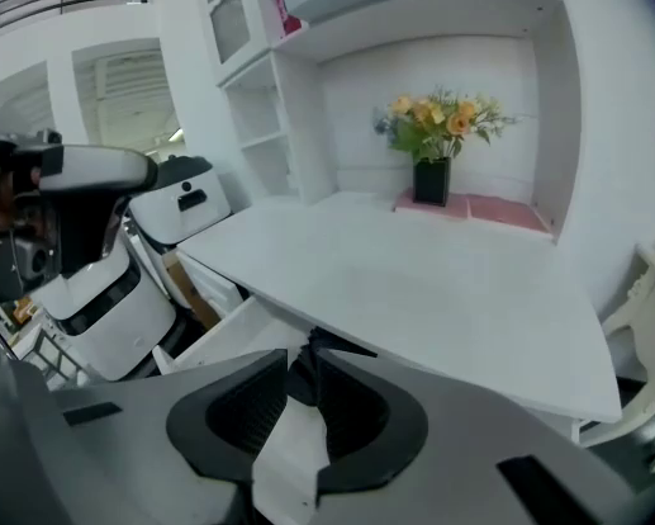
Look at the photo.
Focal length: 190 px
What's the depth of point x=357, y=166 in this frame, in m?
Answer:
Approximately 0.677 m.
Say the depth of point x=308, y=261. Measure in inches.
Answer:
Looks like 14.3 in.
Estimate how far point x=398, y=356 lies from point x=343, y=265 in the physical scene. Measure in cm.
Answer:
My estimate is 18.0 cm.
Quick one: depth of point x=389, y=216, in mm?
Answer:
Estimated at 483 mm.
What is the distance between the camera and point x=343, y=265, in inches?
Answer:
Approximately 13.4 in.
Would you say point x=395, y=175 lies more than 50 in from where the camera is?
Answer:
No.
